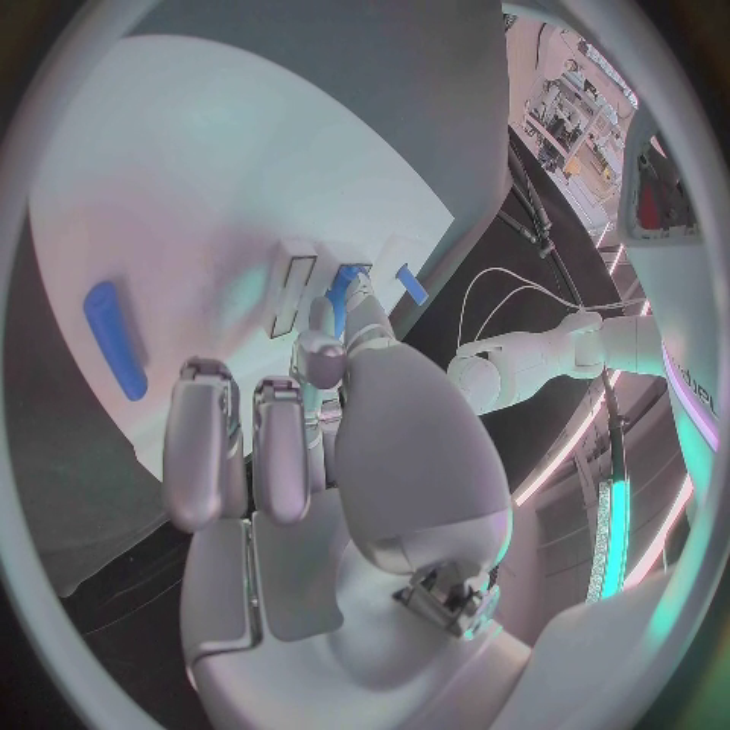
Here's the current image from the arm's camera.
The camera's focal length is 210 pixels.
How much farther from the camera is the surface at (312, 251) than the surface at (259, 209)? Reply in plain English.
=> That's about 1.4 inches.
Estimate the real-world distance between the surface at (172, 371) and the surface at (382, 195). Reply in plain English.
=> Somewhere around 6.6 inches.
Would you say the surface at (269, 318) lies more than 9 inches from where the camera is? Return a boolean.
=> False
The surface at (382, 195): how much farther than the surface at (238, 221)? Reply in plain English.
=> By about 2.2 inches.
